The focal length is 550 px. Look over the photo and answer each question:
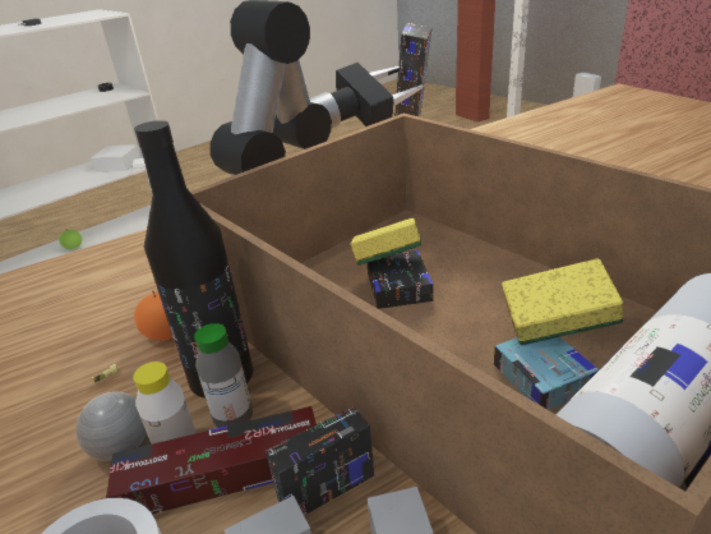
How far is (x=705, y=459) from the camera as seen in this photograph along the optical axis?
0.458 metres

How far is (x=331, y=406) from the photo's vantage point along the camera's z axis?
58.7cm

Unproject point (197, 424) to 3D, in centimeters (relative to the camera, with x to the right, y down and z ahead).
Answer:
(-16.9, 16.8, 59.1)

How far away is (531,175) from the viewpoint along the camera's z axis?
0.745 m

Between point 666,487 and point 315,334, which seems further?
point 315,334

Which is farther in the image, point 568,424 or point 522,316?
point 522,316

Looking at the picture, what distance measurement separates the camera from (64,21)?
1.658 m

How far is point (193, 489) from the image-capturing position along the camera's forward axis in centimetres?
50.0

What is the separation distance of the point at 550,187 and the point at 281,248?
384 mm

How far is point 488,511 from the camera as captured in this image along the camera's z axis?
43.7 cm

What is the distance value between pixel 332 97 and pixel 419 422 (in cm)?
67.6

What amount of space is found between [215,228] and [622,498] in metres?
0.410

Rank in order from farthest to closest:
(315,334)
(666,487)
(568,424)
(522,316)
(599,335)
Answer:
(599,335)
(522,316)
(315,334)
(568,424)
(666,487)

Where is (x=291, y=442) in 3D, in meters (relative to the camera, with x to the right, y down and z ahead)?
(-0.055, 0.150, 0.472)

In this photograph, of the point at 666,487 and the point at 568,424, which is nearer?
the point at 666,487

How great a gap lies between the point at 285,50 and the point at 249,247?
364 millimetres

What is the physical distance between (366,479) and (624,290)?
42.2 centimetres

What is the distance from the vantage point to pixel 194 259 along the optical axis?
52.8 centimetres

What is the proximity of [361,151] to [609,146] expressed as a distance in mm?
606

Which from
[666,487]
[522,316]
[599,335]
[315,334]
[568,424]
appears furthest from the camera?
[599,335]

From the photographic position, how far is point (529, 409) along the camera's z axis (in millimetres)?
354

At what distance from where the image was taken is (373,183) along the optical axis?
890 millimetres

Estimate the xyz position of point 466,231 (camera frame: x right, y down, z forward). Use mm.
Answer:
(177, -56, 881)
